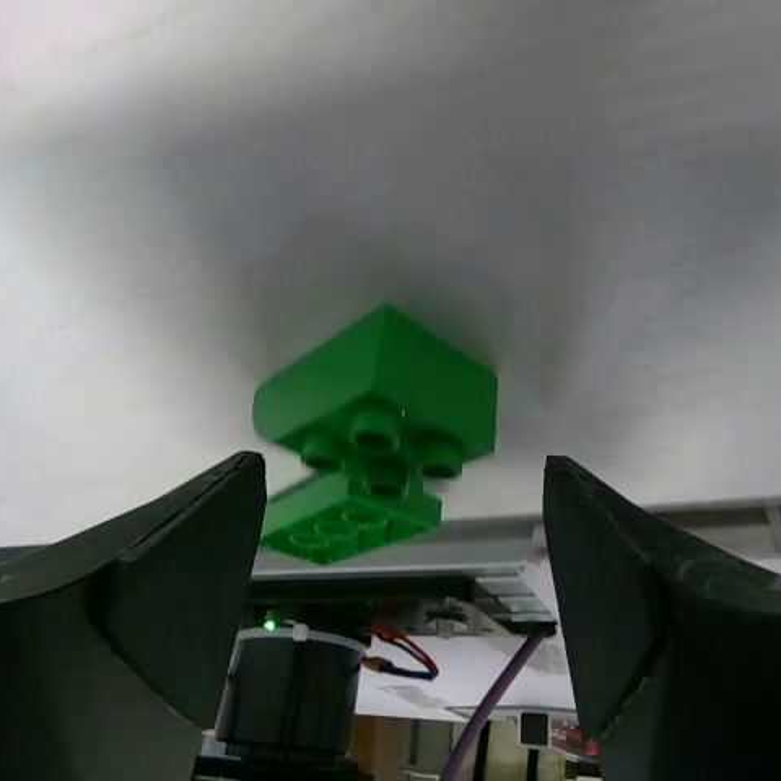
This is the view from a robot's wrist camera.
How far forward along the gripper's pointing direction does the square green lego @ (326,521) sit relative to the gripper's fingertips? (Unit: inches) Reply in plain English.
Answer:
The square green lego @ (326,521): 0.3 in.
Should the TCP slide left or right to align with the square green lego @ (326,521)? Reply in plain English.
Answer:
Left for the square green lego @ (326,521).
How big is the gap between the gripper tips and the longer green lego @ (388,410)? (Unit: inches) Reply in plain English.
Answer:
1.5 in, roughly.
